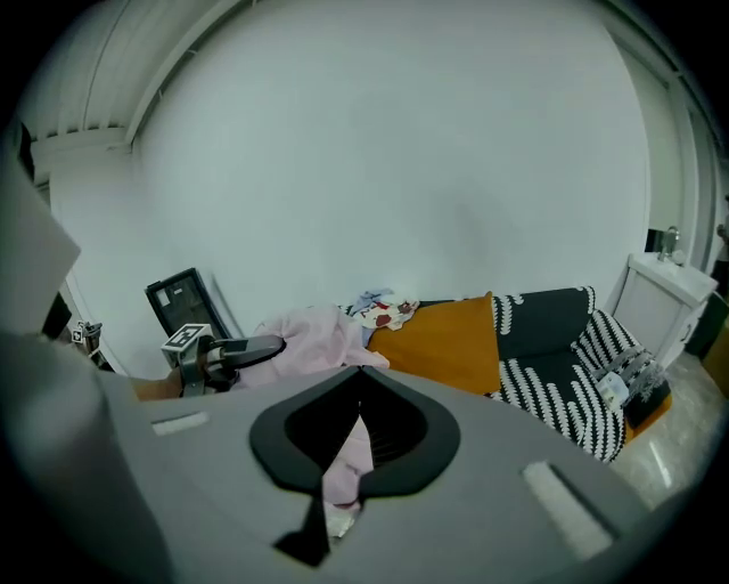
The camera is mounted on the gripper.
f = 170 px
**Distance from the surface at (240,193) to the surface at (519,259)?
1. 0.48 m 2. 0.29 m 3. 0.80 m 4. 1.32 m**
4

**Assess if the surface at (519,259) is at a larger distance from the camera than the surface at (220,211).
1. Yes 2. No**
2

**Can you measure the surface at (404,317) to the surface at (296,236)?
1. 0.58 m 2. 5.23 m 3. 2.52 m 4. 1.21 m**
1

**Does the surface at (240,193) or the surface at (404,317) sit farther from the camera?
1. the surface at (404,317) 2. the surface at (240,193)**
2

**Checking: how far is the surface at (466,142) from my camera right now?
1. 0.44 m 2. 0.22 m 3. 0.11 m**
1

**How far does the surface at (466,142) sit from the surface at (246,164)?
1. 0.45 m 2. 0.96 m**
2

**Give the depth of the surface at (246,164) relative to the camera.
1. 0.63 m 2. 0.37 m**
1

